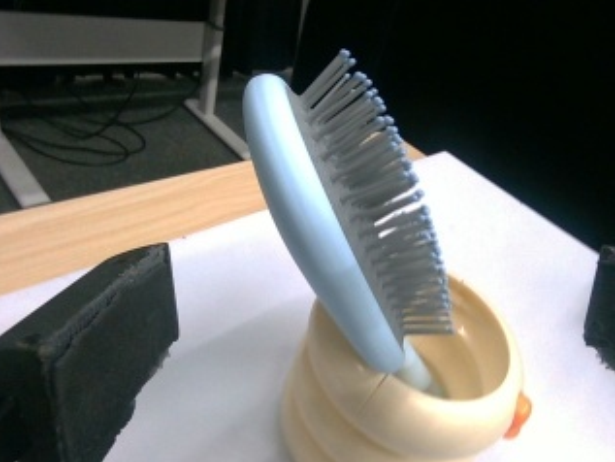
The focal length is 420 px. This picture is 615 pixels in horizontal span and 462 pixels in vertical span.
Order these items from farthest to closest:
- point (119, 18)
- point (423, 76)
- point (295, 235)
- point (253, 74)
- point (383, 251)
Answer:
point (253, 74) → point (119, 18) → point (423, 76) → point (383, 251) → point (295, 235)

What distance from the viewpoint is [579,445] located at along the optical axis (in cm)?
27.0

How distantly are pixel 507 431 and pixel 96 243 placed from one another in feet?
0.989

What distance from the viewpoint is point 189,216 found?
38.3cm

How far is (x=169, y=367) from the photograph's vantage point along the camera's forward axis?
249 millimetres

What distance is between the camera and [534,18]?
1.047 m

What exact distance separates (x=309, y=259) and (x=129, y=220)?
11.58 inches

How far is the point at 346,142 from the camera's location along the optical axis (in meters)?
0.110

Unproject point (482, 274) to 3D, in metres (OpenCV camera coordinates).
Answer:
(0.165, 0.041, 0.384)

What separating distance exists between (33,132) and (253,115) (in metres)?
1.658

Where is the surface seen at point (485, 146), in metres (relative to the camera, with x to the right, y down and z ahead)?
(0.537, -0.254, 1.221)

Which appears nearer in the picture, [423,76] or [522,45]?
[522,45]

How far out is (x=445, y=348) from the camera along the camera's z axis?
0.230 m

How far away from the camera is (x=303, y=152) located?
3.90 inches

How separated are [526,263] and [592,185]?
0.847m

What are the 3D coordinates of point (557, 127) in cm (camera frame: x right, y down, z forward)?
(67.4, -28.0, 107.4)

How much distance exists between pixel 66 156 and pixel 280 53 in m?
1.242

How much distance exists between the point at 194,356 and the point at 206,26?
62.11 inches

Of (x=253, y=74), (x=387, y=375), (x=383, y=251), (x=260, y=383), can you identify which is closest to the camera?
(x=383, y=251)

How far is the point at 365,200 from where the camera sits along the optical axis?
0.115m

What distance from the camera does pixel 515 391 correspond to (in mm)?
170

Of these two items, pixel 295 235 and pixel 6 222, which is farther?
pixel 6 222

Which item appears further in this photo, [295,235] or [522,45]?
[522,45]
